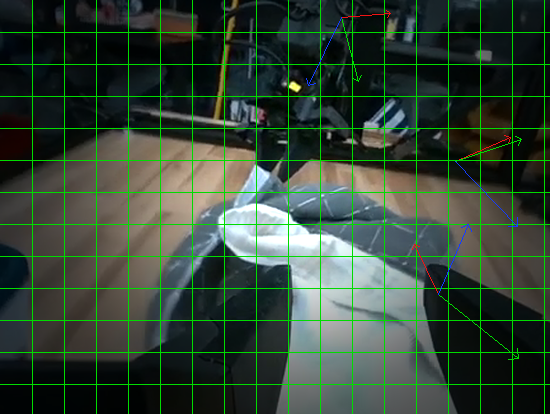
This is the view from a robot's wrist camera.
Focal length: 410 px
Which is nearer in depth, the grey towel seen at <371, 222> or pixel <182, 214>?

the grey towel seen at <371, 222>

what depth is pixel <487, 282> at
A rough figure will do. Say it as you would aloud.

forty-one centimetres

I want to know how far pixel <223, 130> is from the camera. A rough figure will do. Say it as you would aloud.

eighty centimetres

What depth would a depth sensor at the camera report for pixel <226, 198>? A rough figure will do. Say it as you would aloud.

fifty-four centimetres

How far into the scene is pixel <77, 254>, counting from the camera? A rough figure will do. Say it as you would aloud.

forty centimetres

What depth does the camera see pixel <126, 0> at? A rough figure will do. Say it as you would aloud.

two hundred sixty centimetres

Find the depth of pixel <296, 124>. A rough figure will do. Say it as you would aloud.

fifty-six centimetres

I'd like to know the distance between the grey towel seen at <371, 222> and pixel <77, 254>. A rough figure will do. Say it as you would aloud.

twenty-eight centimetres

